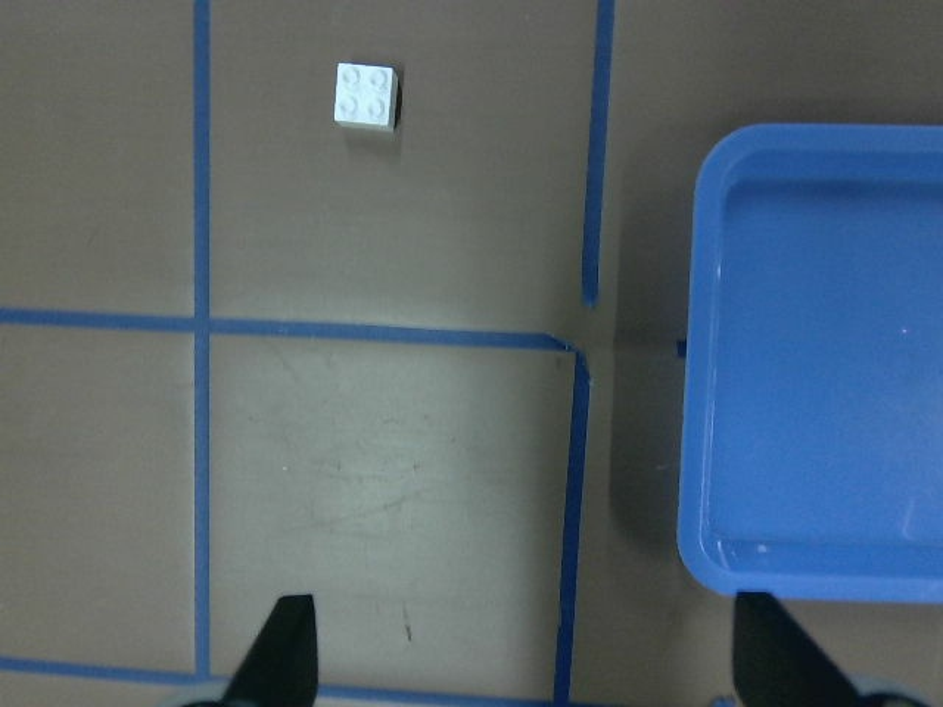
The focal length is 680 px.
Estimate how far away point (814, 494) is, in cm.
42.3
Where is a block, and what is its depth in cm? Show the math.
Pixel: (364, 99)
Edge pixels: (364, 127), (368, 66)
Size in pixels = √((368 - 364)² + (127 - 66)²) = 61 px
True size ≈ 3.5 cm
Distance from the camera = focal length · true size / size in pixels = 680 · 3.5 / 61 = 39.0 cm
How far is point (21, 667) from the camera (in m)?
0.468
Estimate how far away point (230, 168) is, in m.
0.418
